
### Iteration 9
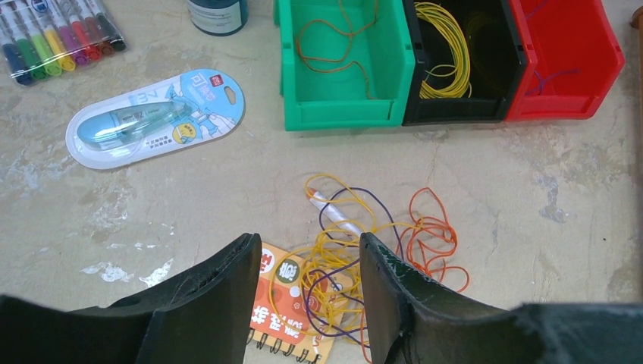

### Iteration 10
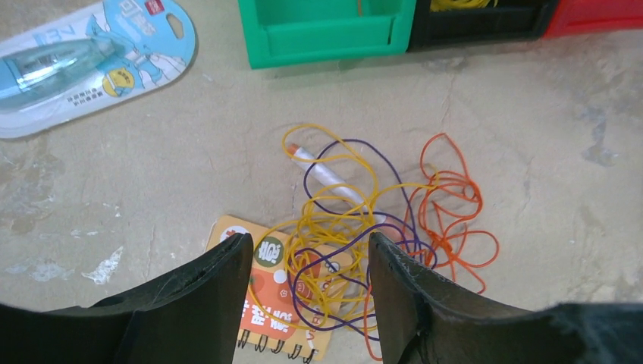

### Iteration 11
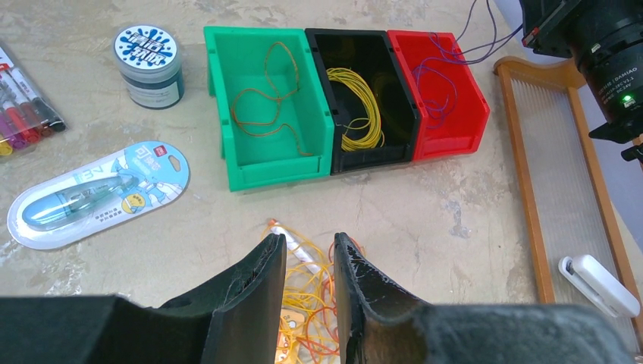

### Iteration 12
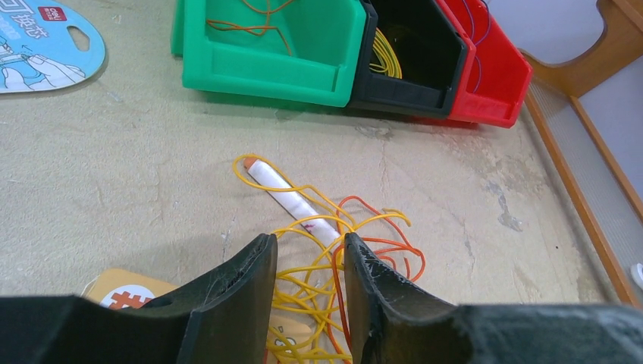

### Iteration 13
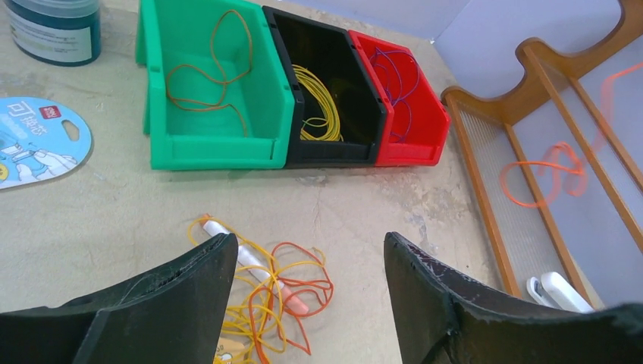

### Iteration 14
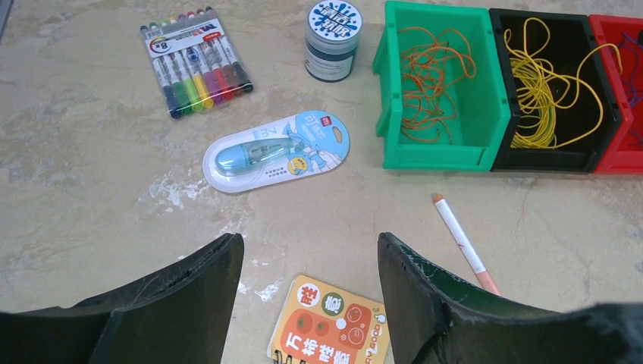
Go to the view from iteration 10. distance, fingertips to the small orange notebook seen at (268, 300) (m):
0.107
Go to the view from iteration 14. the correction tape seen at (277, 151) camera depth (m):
0.361
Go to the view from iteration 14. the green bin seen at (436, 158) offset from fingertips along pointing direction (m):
0.174
